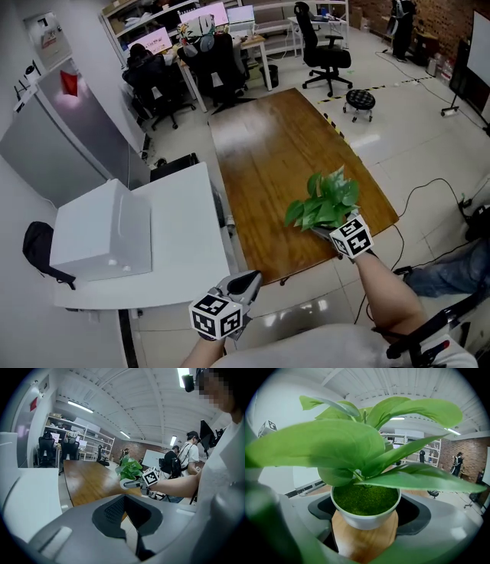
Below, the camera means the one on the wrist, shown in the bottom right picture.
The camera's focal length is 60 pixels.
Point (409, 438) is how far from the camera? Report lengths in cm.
That's 249.9 cm.
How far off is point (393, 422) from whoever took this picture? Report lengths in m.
It's roughly 2.808 m from the lens.
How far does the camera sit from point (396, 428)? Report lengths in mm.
It's 3148 mm away.
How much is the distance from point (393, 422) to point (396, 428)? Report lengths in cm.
approx 52.4 cm
